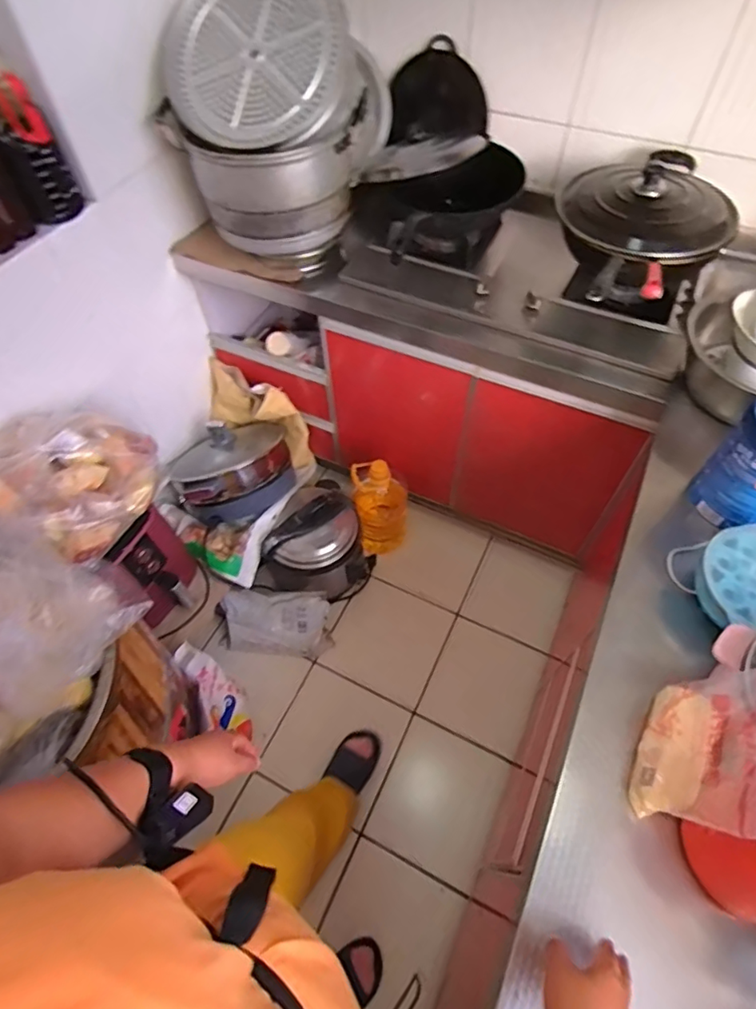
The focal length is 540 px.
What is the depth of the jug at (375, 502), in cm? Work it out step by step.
Edges: (373, 461), (390, 553)
True span ≈ 25.7 cm
Span in pixels = √((390 − 373)² + (553 − 461)²) = 94 px
Distance = focal length × true span ÷ span in pixels = 540 × 25.7 ÷ 94 = 147.6 cm
